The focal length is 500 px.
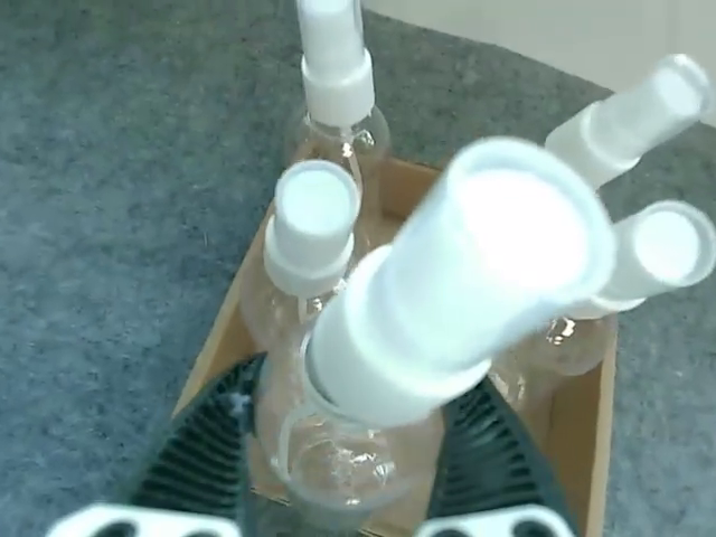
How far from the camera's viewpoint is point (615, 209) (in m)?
0.290

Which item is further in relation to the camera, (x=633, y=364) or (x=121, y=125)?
(x=121, y=125)

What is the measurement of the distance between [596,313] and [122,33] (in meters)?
0.339

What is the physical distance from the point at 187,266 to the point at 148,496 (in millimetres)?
191

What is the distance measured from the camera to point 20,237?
0.253 m

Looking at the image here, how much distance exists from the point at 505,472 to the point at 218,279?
19.4cm

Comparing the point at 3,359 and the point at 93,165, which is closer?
the point at 3,359

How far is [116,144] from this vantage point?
0.936 feet

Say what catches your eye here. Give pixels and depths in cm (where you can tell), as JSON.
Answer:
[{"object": "box", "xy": [224, 331], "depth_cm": 19.4}, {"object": "clear bottle", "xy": [470, 269]}]

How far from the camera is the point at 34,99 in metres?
0.296

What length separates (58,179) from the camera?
0.890 feet

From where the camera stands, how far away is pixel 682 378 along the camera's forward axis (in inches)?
9.63

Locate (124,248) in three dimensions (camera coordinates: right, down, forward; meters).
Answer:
(-0.124, -0.010, 0.255)

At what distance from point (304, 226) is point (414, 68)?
263mm

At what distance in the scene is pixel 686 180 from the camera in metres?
0.304

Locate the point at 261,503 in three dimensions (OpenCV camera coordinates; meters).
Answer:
(-0.045, 0.095, 0.205)

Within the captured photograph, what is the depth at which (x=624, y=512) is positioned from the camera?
0.700 ft

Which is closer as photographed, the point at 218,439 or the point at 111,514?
the point at 111,514
